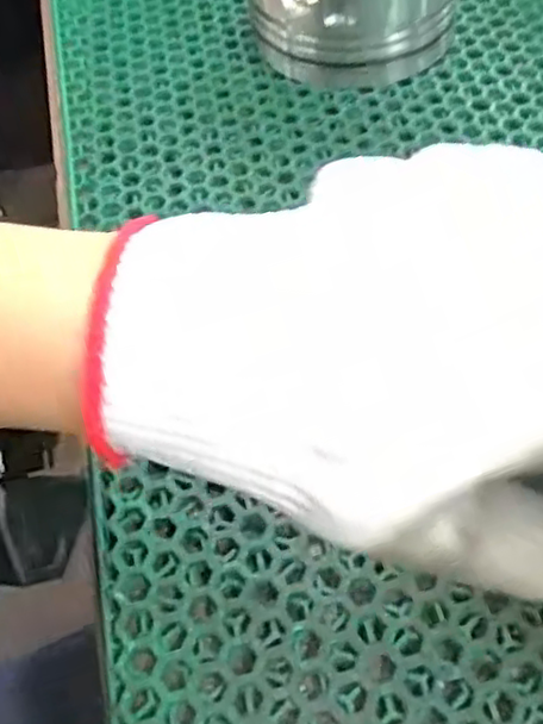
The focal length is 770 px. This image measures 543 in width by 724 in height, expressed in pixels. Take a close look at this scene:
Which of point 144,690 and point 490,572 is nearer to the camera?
point 490,572

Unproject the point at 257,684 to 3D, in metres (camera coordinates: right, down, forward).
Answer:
(-0.004, 0.100, 0.246)

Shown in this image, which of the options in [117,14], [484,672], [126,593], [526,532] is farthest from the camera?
[117,14]

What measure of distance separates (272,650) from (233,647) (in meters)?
0.012

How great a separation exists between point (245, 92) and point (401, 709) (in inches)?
11.78

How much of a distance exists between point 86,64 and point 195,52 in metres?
0.063

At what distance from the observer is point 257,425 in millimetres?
174

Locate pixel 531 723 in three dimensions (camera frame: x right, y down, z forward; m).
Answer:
(0.078, 0.107, 0.231)

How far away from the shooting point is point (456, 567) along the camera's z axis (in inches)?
6.79

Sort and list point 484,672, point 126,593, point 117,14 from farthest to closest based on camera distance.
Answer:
point 117,14, point 126,593, point 484,672

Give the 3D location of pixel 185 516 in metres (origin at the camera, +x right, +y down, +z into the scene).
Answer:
(-0.030, 0.054, 0.278)

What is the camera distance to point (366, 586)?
10.17 inches

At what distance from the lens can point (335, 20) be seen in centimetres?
35.8

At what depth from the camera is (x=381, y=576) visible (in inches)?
10.21

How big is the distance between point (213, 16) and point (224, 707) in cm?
36.7

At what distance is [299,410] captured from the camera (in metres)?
0.175

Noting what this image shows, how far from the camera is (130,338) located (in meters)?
0.175

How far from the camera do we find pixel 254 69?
406 millimetres

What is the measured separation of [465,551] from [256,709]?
0.108m

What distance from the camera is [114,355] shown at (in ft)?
0.563

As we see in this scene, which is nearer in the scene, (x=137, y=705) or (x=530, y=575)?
(x=530, y=575)

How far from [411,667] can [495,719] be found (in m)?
0.028

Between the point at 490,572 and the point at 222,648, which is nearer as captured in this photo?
the point at 490,572
